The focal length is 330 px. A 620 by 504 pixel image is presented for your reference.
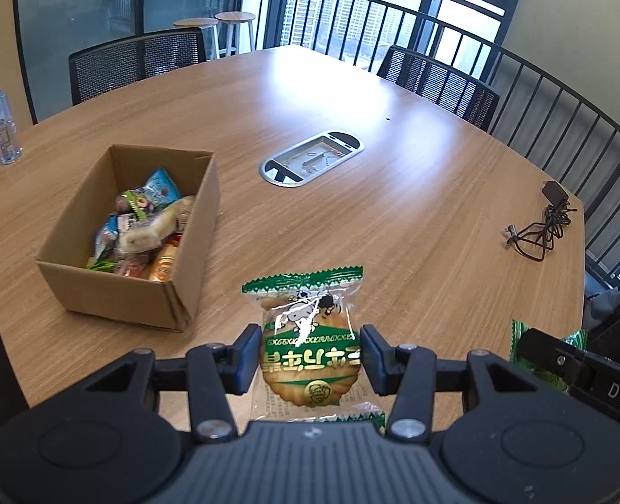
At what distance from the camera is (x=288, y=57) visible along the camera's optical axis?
0.979 metres

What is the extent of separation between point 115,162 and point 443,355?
1.598ft

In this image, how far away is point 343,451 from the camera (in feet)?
0.175

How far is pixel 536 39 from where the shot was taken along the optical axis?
1.105 metres

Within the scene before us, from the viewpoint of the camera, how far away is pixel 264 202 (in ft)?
1.593

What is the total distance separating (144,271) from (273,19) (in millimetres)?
2400

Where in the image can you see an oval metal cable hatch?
[312,157]

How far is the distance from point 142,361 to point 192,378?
1.9 cm

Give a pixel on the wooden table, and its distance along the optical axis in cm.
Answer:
[404,205], 54.1 cm

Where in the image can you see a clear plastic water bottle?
(2, 127)

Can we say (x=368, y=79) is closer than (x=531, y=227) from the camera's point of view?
No

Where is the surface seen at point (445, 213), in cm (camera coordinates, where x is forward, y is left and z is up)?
(54.9, -23.8, 6.9)

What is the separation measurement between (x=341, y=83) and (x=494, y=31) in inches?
47.77

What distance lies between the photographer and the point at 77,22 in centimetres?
121.2

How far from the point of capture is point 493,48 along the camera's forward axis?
1.247 meters

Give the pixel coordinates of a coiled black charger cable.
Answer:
(542, 226)

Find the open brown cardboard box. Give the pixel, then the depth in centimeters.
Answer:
(136, 240), 31.9 centimeters

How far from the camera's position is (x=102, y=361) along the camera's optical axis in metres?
0.285

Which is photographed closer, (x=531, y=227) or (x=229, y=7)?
(x=531, y=227)

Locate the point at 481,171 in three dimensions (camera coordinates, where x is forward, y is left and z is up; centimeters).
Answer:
(68.5, -40.0, 18.8)

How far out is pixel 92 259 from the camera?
13.66 inches

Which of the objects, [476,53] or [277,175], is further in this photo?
[476,53]
